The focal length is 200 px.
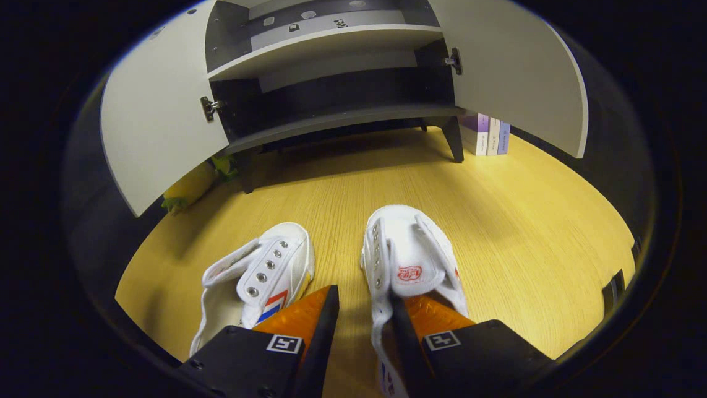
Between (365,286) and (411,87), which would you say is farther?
(411,87)

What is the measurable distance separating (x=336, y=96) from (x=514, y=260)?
61.2 centimetres

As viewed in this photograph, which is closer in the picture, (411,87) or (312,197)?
(312,197)

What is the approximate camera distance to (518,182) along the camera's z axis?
27.4 cm

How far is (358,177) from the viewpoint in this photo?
37.9cm

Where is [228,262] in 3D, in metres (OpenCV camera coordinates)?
(-0.110, 0.062, 0.140)

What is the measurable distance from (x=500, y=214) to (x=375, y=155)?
0.32 m

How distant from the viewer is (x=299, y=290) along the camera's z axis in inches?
6.55

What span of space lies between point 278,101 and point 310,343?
26.00 inches

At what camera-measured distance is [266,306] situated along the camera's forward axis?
11.7cm

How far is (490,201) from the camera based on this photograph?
0.25 metres

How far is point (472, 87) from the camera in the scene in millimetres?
215

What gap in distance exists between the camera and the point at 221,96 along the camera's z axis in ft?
0.98

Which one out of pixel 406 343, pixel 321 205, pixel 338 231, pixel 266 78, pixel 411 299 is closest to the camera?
pixel 406 343

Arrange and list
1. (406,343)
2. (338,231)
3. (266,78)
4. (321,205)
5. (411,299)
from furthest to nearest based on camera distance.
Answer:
(266,78) > (321,205) > (338,231) > (411,299) > (406,343)

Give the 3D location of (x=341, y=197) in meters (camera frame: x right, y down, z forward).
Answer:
(-0.020, -0.004, 0.333)

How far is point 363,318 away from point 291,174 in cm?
38.8

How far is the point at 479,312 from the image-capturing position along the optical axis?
12.8 centimetres

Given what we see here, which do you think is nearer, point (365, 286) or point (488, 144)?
point (365, 286)

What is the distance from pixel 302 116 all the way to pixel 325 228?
343 mm

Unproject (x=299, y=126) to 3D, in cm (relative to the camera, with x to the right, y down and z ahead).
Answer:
(-9.6, -14.5, 32.0)

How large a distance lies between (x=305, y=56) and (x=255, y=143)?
0.29 meters

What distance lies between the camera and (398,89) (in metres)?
0.51
